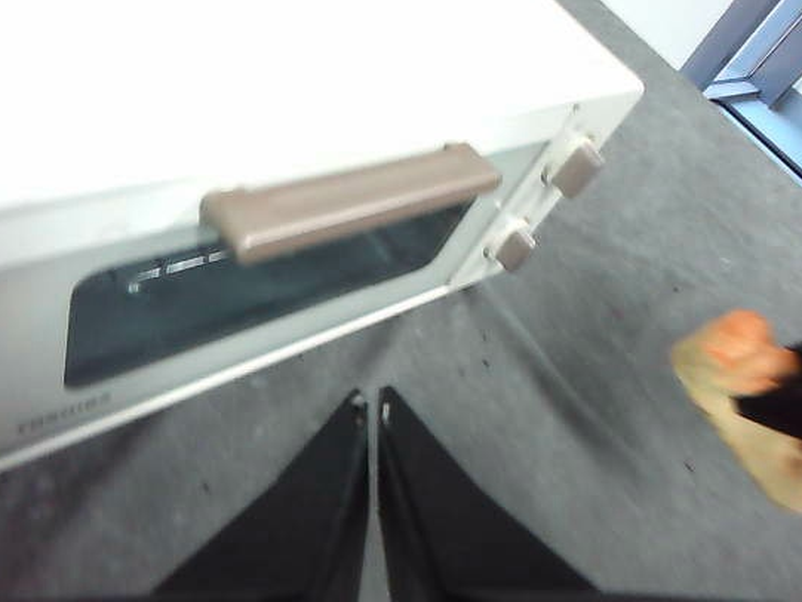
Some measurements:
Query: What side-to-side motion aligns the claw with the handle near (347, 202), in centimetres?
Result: Left by 1.0 cm.
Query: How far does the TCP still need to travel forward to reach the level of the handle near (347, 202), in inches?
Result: 5.2 in.
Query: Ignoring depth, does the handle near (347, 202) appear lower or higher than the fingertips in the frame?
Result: Higher.
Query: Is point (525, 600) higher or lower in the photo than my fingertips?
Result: Lower.
